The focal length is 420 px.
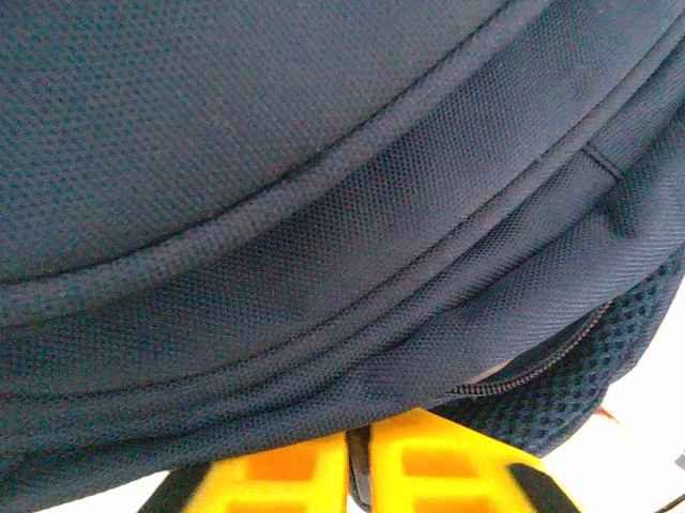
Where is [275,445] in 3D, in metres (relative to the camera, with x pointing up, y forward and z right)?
(-0.029, 0.065, -0.010)

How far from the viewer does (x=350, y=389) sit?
0.225 feet

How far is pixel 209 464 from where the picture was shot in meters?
0.063

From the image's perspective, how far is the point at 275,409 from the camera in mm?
67

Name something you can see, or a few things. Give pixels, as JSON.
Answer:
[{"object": "zipper", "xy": [527, 377]}]

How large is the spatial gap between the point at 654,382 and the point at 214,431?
24.8cm

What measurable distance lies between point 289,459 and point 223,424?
0.039ft

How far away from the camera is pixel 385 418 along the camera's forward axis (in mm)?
70

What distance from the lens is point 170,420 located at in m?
0.065

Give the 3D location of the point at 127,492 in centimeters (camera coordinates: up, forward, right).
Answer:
(-7.8, 13.7, -7.0)

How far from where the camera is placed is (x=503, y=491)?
0.182 feet

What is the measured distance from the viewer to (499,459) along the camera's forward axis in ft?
0.206

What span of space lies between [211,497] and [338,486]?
1.7 cm

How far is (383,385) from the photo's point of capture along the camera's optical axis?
2.74 inches
